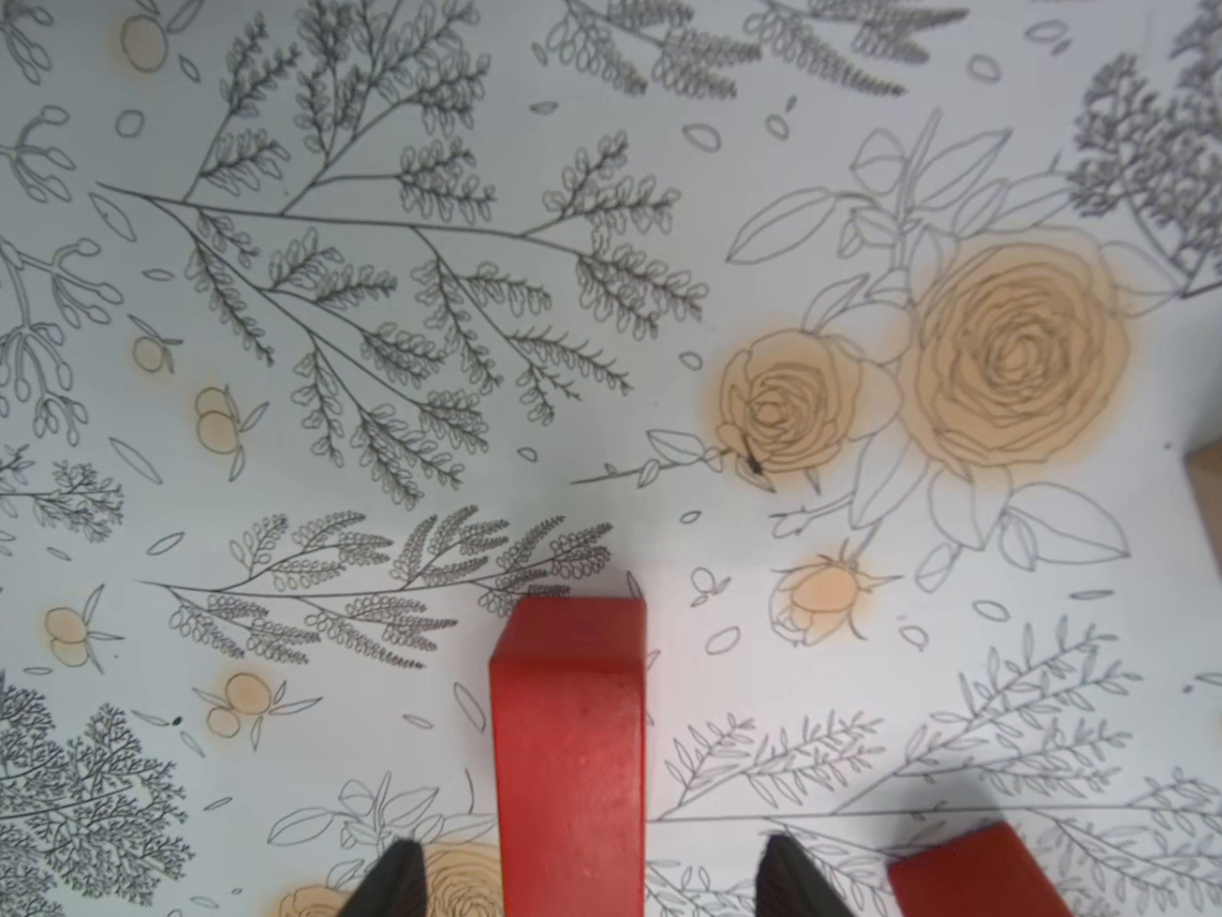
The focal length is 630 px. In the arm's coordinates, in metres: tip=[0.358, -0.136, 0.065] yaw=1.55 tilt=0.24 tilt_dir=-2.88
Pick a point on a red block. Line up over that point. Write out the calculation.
Red block: at (568, 778)
Where the gripper would land: (590, 768)
Offset right in the picture ≈ -0.004 m
Offset up in the picture ≈ -0.002 m
Picture right, in the arm's axes = (cos(yaw), sin(yaw)) = (cos(1.55), sin(1.55)) = (0.021, 1.000)
Picture up, in the arm's axes = (-sin(yaw), cos(yaw)) = (-1.000, 0.021)
Move = offset right × picture right + offset up × picture up = -0.004 × (0.021, 1.000) + (-0.002) × (-1.000, 0.021) = (0.002, -0.004) m
Goal = tip + move = (0.358, -0.136) + (0.002, -0.004) = (0.360, -0.140) m
Length of the move = √(0.002² + (-0.004)²) = 0.004 m
Lined up before moving (within 0.02 m)? 0.004 < 0.02, so yes
